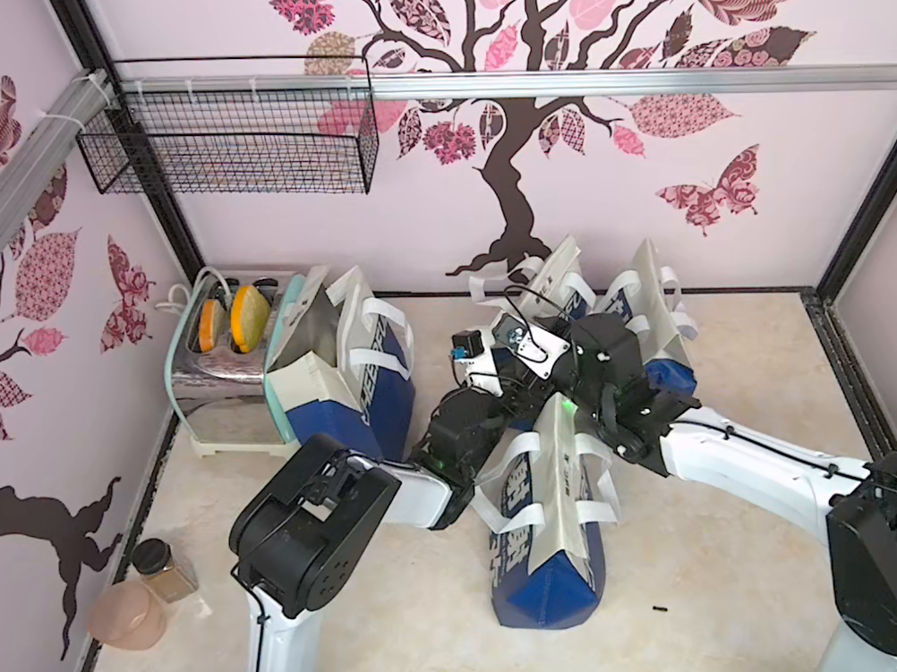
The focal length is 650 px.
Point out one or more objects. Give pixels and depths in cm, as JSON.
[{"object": "yellow bread slice", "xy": [250, 309], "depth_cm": 94.9}, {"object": "orange bread slice", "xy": [212, 320], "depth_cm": 92.7}, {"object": "black wire basket", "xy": [187, 126], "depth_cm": 96.1}]
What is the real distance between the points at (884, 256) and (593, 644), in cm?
85.4
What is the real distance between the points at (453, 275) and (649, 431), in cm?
68.9
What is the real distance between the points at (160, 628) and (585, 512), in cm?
57.8
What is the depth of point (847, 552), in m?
0.475
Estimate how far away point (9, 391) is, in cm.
76.5
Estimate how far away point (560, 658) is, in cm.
83.1
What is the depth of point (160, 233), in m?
1.110
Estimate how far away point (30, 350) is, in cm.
79.7
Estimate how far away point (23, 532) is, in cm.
77.8
